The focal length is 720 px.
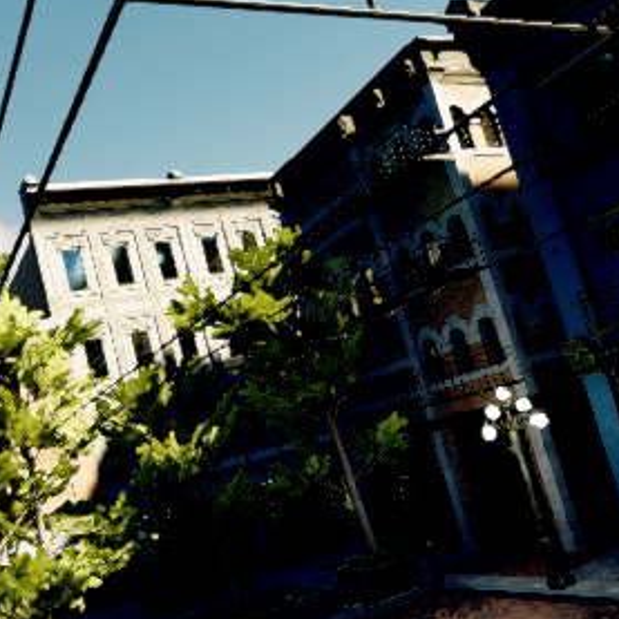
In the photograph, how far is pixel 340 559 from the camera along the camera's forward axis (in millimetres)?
21226

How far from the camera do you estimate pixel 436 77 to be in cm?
1753

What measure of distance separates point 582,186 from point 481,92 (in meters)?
4.96

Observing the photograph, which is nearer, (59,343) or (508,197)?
(59,343)

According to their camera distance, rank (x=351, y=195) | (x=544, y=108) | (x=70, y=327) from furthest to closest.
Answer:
1. (x=351, y=195)
2. (x=544, y=108)
3. (x=70, y=327)

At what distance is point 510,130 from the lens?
1553 cm

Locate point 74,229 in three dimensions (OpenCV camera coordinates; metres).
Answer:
(-7.67, -2.56, 22.76)

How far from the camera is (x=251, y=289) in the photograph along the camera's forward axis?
15.3 m

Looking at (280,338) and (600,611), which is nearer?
(600,611)

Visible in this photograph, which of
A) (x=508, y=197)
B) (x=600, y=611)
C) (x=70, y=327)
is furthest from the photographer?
(x=508, y=197)

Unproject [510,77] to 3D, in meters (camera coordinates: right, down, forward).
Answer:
(3.91, -4.57, 15.40)

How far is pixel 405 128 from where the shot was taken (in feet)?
60.6

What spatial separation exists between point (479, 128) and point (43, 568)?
13.8 m

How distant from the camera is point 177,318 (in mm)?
15808

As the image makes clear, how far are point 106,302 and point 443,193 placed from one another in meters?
11.1

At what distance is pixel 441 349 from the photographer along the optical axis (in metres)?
18.3

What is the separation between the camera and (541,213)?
15.1 metres

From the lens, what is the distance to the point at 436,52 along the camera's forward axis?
1790 cm

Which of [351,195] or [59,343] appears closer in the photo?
[59,343]

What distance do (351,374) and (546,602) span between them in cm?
541

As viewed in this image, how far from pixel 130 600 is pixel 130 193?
13032mm

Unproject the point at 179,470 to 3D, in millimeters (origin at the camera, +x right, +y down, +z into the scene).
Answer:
(-2531, 3117, 13337)

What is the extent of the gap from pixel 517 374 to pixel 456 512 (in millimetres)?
4286
